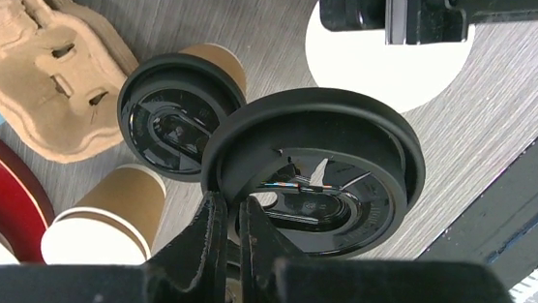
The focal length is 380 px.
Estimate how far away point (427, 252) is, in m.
0.39
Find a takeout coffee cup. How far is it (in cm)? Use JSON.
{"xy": [110, 227], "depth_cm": 29.1}
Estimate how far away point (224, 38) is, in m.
0.31
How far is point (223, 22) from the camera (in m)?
0.30
